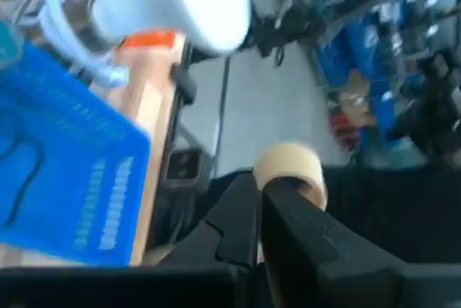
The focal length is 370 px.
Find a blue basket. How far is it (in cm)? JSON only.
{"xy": [21, 171], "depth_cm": 26.6}
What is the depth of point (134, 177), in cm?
30.3
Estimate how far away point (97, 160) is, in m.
0.322
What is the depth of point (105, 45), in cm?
26.8
